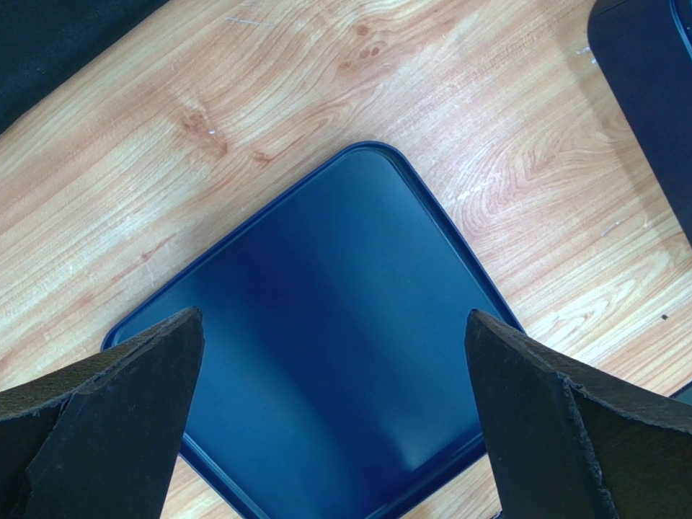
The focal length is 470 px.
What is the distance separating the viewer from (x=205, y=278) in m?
0.238

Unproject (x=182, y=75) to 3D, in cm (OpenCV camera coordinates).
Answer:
(-7.8, -8.7, 21.9)

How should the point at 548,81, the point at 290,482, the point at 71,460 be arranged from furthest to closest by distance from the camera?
the point at 290,482 > the point at 548,81 > the point at 71,460

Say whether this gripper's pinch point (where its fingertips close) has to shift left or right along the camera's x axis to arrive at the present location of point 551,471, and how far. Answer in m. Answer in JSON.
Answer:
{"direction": "right", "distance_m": 0.044}

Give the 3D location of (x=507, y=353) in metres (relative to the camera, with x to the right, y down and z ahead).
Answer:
(0.039, 0.023, 0.114)

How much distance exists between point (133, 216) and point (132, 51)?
77 millimetres

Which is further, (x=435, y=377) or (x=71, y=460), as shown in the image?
(x=435, y=377)

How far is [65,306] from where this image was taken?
23.1cm

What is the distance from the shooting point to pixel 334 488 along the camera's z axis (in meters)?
0.272

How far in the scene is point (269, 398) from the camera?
256mm

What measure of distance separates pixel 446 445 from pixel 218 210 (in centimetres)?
18.8

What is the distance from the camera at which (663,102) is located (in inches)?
8.87

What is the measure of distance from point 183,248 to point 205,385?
0.247 ft

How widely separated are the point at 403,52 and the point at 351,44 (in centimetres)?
2.6

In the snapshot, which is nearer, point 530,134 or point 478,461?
point 530,134

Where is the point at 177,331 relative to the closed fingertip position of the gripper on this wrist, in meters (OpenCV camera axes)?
(-0.041, -0.001, -0.026)

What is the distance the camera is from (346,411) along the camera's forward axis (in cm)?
26.4

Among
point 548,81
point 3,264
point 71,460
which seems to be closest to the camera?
point 71,460

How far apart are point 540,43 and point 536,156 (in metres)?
0.056

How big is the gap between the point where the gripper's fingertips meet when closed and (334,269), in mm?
99

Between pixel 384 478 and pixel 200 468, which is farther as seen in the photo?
pixel 384 478

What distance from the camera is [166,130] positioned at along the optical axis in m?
0.223

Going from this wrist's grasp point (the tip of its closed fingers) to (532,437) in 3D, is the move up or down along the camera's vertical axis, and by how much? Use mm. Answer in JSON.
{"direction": "down", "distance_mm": 17}

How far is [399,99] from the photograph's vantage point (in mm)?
235

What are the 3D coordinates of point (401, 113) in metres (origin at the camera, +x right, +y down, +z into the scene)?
(0.028, -0.074, 0.237)

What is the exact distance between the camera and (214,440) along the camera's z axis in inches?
10.10

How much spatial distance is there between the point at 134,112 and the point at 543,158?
209 mm
